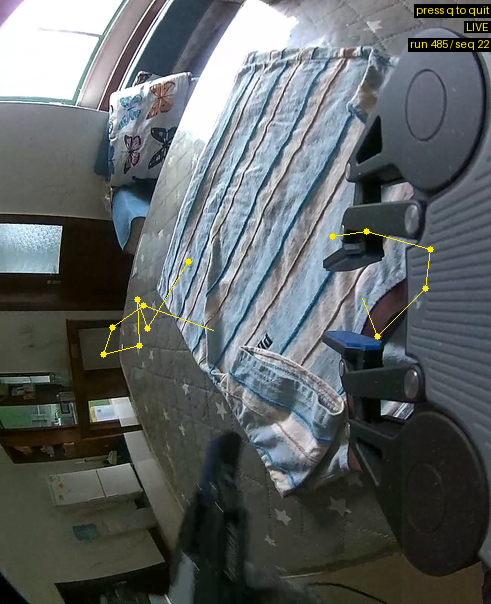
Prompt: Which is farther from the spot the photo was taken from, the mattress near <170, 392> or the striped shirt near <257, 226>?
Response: mattress

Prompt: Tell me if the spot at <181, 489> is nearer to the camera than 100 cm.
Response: Yes.

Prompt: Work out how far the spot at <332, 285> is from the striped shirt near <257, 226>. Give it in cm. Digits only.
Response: 11.6

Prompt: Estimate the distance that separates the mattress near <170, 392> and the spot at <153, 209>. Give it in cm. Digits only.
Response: 37.0

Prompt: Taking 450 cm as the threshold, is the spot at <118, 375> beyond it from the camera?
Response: No.

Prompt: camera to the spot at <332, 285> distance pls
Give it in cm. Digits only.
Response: 21.8

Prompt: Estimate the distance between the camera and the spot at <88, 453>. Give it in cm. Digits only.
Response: 335.7

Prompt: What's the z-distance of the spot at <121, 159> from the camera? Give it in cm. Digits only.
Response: 125.7

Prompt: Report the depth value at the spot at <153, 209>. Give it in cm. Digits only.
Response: 54.0

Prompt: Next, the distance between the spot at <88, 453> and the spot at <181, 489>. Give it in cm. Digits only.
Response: 435.4

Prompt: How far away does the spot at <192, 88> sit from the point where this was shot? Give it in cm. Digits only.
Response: 111.0

